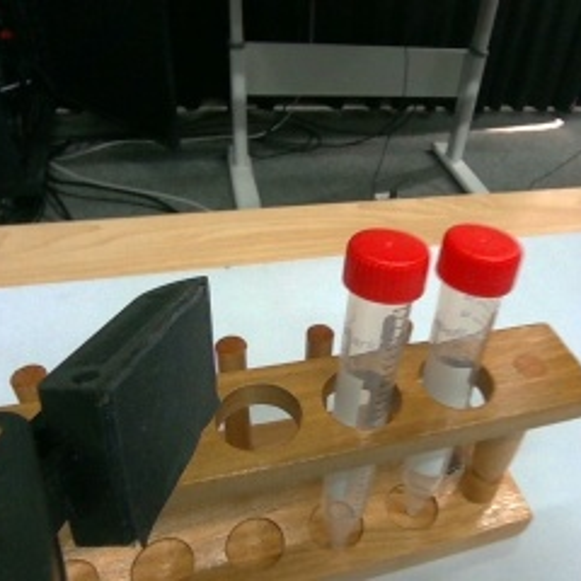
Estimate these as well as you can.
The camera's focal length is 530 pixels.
In this photo, of the red cap at pixel column 388, row 255 and the wooden peg rack at pixel column 238, row 526, the one closer to the camera is the red cap.
distance from the wooden peg rack at pixel column 238, row 526 to the red cap at pixel column 388, row 255 is roughly 124mm
Side to side, the width of the red cap at pixel column 388, row 255 is about 19mm.
